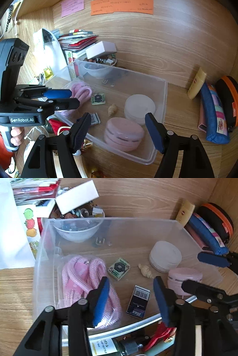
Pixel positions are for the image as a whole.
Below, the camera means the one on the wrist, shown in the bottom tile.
Straight-line distance, the green square trinket at <119, 267> to the white round container at <165, 258>, in metres? Round it. 0.09
Can you estimate how wide the white round container at <165, 258> actually is, in metres? Round it. 0.06
Which is the more faraway one, the white box at <77, 196> or the shell at <146, 270>? shell
The green square trinket at <119, 267> is how far from the camera, in metres? Round it. 0.19
